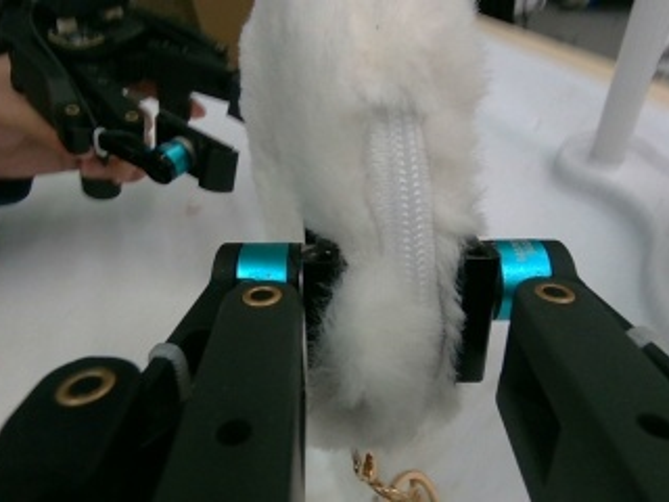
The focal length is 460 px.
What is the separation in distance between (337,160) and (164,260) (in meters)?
0.231

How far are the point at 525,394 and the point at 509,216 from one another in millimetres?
223

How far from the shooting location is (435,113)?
91mm

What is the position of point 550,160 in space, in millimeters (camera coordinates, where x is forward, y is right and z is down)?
(315, 152, -64)

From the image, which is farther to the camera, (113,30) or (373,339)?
(113,30)

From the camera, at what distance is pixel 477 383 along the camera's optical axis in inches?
7.85

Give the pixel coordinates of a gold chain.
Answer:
(385, 482)

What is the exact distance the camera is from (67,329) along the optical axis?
0.261 meters

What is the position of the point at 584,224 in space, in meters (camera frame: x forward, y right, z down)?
(0.263, 0.147, -0.015)

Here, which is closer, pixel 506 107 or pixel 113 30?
pixel 113 30

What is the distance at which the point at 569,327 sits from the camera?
66 millimetres

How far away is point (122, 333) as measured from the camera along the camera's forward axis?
253mm

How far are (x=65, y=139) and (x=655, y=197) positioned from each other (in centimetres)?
30.3

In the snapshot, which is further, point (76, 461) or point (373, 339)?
point (373, 339)

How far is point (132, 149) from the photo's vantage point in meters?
0.200

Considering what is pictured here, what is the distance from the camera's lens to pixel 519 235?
0.866 feet

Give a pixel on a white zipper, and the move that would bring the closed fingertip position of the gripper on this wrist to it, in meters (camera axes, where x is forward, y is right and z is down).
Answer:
[406,199], offset (-0.021, 0.003, -0.017)

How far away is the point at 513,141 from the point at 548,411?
0.310 meters

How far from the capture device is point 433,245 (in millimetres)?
91

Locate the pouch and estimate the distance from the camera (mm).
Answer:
(364, 126), 89 mm
